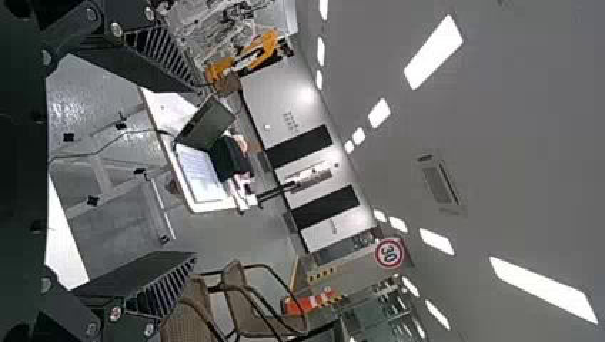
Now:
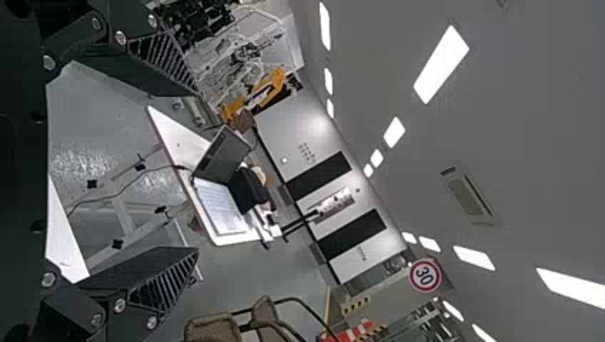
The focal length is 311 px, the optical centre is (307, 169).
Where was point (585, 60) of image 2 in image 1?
[566, 71]
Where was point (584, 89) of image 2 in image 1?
[560, 98]
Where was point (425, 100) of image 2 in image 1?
[414, 86]
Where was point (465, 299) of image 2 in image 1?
[423, 278]
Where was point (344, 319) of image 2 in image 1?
[309, 287]
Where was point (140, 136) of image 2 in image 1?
[120, 87]
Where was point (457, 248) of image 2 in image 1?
[422, 231]
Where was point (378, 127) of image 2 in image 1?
[364, 106]
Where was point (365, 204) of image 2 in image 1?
[342, 179]
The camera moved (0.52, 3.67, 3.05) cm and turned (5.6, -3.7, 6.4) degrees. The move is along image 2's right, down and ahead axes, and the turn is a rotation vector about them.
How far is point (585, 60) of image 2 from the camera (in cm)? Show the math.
Match in image 1: (566, 71)
Lens distortion: small
Corrected for the turn = (566, 71) rotated by (-5.6, 3.7, -6.4) degrees = (582, 69)
Shift in y = 69 - 60 = 9 px, too small to triangulate
Estimated depth: about 176.3 cm
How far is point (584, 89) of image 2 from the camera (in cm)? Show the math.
Match in image 1: (560, 98)
Lens distortion: small
Corrected for the turn = (560, 98) rotated by (-5.6, 3.7, -6.4) degrees = (581, 97)
Shift in y = 97 - 89 = 8 px, too small to triangulate
Estimated depth: about 185.9 cm
